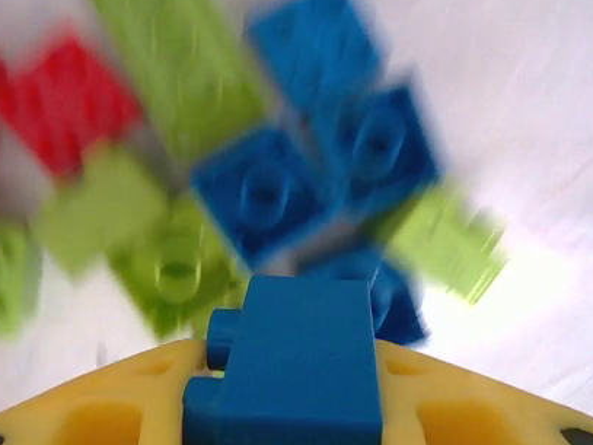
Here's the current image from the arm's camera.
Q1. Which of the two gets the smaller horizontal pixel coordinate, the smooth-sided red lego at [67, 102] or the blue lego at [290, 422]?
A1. The smooth-sided red lego

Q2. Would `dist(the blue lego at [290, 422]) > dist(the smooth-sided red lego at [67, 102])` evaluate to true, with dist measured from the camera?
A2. No

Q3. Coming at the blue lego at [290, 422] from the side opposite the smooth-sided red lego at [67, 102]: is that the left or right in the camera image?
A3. Right

